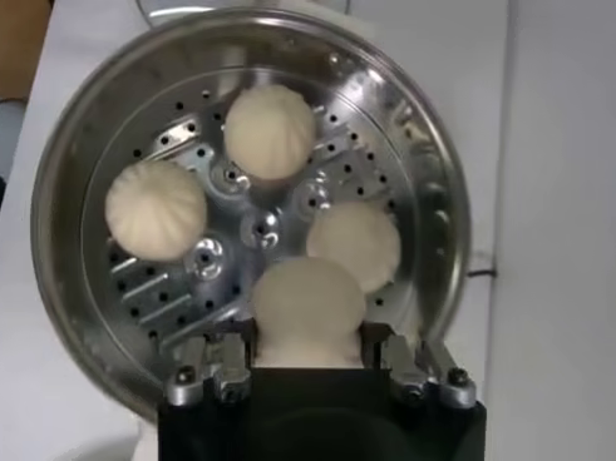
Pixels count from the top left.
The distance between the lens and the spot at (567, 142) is 582 millimeters.
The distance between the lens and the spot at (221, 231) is 340 millimeters.
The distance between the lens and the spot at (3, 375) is 423 millimeters.
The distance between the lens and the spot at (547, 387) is 533 millimeters.
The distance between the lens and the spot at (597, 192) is 587 millimeters.
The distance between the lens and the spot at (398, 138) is 353 millimeters.
